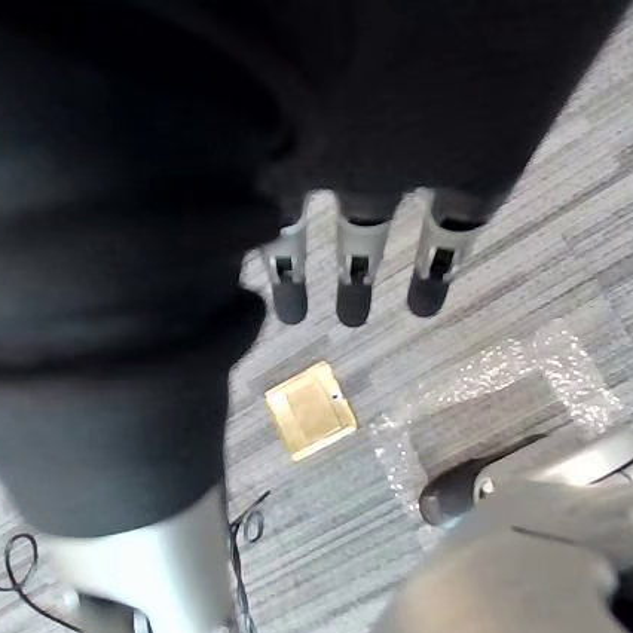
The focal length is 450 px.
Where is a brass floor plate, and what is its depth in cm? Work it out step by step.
Location: (311, 412)
Edges: (293, 378), (326, 444)
Size in pixels = sqrt((326 - 293)**2 + (444 - 378)**2) = 74 px
Real size ~ 11.0 cm
Depth = focal length * real size / size in pixels = 450 * 11.0 / 74 = 66.9 cm
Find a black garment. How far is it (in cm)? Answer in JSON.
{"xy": [89, 156], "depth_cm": 4.1}
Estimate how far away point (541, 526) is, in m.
0.106
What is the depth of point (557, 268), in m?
0.622
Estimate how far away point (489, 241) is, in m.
0.650
